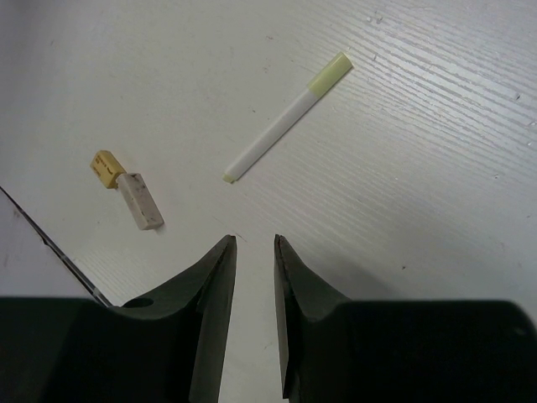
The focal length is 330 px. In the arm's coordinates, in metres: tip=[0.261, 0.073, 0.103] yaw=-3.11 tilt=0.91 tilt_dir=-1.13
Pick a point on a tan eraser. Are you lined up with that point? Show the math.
Tan eraser: at (107, 166)
Spot straight below the gripper: (319, 221)
Error right in the image ≈ -0.205 m
Error up in the image ≈ 0.039 m
Image right, in the arm's axes = (cos(yaw), sin(yaw)) = (cos(-3.11), sin(-3.11)) = (-1.000, -0.032)
Image up, in the arm's axes = (-sin(yaw), cos(yaw)) = (0.032, -1.000)
Move = error right · image right + error up · image up = -0.205 · (-1.000, -0.032) + 0.039 · (0.032, -1.000) = (0.206, -0.032) m
New position = tip + move = (0.261, 0.073) + (0.206, -0.032) = (0.467, 0.041) m
Length of the move = √(0.206² + (-0.032)²) = 0.208 m
Lined up (within 0.02 m)? 0.208 ≥ 0.02, so no
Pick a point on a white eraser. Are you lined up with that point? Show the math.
White eraser: at (140, 201)
Spot straight below the gripper: (319, 221)
Error right in the image ≈ -0.160 m
Error up in the image ≈ 0.009 m
Image right, in the arm's axes = (cos(yaw), sin(yaw)) = (cos(-3.11), sin(-3.11)) = (-1.000, -0.032)
Image up, in the arm's axes = (-sin(yaw), cos(yaw)) = (0.032, -1.000)
Move = error right · image right + error up · image up = -0.160 · (-1.000, -0.032) + 0.009 · (0.032, -1.000) = (0.160, -0.004) m
New position = tip + move = (0.261, 0.073) + (0.160, -0.004) = (0.421, 0.069) m
Length of the move = √(0.160² + (-0.004)²) = 0.160 m
Lined up (within 0.02 m)? 0.160 ≥ 0.02, so no
